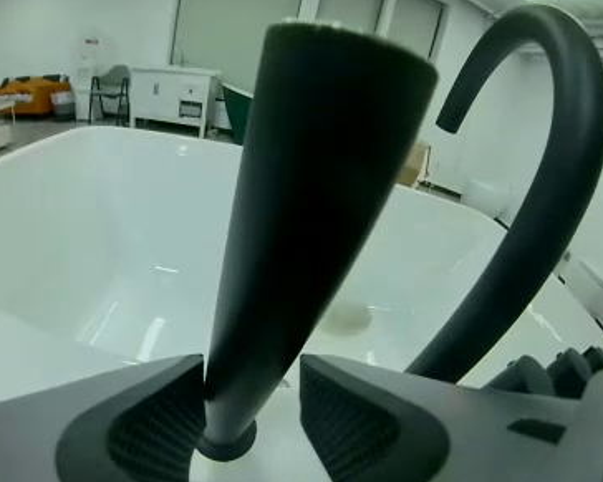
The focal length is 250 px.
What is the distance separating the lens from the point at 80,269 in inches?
20.22

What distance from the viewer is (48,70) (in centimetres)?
209.3

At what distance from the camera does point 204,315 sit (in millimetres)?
709

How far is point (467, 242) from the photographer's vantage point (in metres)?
0.89

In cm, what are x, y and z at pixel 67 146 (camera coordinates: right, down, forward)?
(-60.8, -25.6, 46.2)

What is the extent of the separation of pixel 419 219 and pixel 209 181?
69.3 cm

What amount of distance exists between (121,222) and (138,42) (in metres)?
3.42

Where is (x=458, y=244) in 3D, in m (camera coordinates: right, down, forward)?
(0.584, 0.014, 0.893)

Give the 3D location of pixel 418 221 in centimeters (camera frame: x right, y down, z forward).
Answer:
(39.8, -6.6, 84.0)

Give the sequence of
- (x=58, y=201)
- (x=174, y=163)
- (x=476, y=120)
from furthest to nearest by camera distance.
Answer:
(x=476, y=120)
(x=174, y=163)
(x=58, y=201)

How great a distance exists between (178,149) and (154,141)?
0.256 ft

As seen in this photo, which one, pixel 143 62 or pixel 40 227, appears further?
pixel 143 62

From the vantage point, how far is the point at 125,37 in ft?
7.30

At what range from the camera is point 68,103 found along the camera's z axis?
216.2 cm

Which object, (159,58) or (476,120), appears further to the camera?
(476,120)

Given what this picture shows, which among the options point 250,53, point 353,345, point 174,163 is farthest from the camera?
point 250,53

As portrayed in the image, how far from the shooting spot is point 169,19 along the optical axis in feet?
7.42

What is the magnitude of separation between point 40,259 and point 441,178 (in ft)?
14.96

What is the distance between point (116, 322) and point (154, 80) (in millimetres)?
2919

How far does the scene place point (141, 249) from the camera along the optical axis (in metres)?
0.71

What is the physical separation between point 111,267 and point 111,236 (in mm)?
100

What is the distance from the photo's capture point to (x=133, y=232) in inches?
27.01

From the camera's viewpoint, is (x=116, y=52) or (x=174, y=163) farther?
(x=116, y=52)
